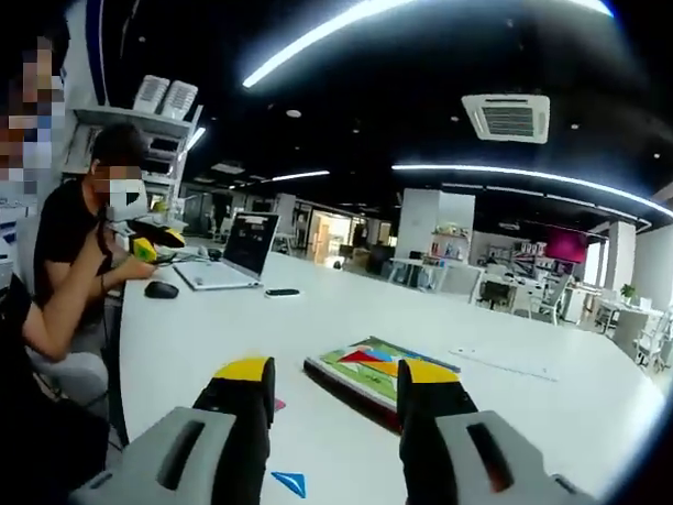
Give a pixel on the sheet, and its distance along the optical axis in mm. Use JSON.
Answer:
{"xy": [381, 374], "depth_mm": 316}

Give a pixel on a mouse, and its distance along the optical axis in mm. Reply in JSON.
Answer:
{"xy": [161, 289], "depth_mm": 467}

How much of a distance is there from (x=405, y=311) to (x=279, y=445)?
2.120 ft

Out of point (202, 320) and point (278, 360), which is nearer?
point (278, 360)

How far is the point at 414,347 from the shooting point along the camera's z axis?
1.554ft

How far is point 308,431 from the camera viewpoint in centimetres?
20.4

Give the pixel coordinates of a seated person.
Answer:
(85, 251)

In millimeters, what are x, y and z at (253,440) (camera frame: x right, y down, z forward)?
(-27, 61, 53)

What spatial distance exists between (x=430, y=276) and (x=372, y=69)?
4052 mm

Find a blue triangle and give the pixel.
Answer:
(291,483)

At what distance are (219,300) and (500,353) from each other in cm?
74.8

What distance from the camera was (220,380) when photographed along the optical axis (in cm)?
7.7

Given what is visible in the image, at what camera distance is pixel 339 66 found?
6.065 ft

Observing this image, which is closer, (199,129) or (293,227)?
(199,129)

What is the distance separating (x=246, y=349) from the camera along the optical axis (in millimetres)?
363

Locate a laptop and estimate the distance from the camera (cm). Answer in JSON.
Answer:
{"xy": [239, 251], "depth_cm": 89.6}

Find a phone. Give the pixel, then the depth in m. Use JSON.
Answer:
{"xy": [283, 292], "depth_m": 0.722}

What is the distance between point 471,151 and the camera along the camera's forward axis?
278.7cm

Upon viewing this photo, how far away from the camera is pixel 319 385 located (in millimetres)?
302

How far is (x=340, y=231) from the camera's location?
214.95 inches

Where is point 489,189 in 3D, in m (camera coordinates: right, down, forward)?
(3.450, -1.408, 4.274)

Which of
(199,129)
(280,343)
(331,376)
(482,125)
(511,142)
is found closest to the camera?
(331,376)

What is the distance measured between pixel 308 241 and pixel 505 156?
4.45m
